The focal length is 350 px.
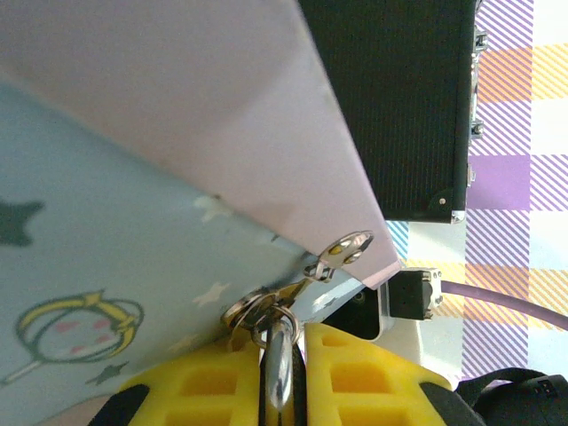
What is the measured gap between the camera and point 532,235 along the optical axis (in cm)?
52.8

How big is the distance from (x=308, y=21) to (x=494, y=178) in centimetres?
38.2

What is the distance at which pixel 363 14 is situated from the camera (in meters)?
0.39

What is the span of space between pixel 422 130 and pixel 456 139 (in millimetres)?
36

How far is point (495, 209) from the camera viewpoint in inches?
21.57

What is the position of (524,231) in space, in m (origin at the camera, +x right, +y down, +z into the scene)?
(0.379, 0.026, 0.532)

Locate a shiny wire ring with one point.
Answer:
(258, 311)

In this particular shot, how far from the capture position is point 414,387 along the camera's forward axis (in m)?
0.06

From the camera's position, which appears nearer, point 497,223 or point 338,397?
point 338,397

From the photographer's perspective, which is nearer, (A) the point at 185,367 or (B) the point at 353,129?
(A) the point at 185,367

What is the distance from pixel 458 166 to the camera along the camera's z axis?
36.4cm

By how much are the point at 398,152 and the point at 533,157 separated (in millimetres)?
310

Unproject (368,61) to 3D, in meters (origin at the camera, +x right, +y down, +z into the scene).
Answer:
(0.101, -0.171, 0.389)

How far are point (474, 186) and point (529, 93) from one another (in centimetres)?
17.0

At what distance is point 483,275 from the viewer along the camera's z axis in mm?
544

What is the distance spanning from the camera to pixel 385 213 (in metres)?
0.39

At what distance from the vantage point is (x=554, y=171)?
52.7cm

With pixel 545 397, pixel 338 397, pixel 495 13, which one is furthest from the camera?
pixel 495 13
